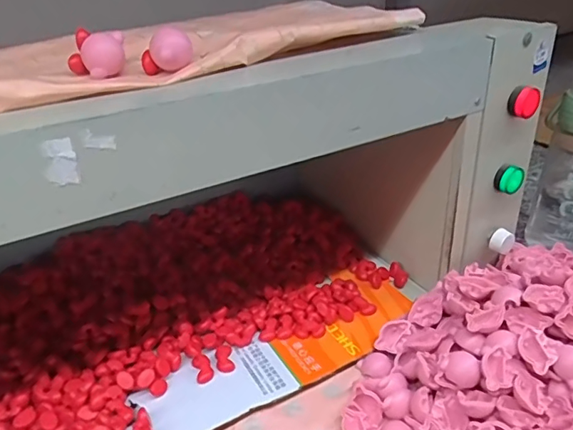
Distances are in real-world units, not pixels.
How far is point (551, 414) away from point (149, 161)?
339mm

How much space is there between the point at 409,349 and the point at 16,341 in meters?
0.366

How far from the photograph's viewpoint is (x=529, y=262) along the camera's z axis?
489 mm

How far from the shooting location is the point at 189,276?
1.870ft

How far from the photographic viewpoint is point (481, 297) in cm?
44.6

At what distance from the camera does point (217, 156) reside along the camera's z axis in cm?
32.1

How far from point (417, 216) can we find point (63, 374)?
0.373m

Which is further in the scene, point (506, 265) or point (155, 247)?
point (155, 247)

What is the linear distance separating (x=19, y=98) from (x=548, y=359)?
410 mm

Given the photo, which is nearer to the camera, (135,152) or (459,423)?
(135,152)

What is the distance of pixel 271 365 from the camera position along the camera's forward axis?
458 millimetres

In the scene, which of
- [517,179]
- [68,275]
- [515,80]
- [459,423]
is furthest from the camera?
[68,275]

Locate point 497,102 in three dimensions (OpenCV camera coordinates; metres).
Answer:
(0.184, -0.099, 0.436)

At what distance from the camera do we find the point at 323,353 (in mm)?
470

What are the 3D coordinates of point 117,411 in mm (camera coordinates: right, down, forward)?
(-139, 163, 411)

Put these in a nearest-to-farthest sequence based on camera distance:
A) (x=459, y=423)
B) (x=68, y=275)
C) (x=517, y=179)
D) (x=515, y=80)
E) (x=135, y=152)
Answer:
(x=135, y=152), (x=459, y=423), (x=515, y=80), (x=517, y=179), (x=68, y=275)

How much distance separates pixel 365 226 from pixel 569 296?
0.244 m

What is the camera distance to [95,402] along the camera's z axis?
1.342 feet

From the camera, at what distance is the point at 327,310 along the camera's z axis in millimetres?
494

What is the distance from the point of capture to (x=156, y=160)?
0.991 feet

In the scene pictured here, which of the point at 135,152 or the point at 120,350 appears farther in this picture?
the point at 120,350

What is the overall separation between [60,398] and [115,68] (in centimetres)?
27.5

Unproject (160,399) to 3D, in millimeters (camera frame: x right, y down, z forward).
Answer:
(-108, 159, 429)
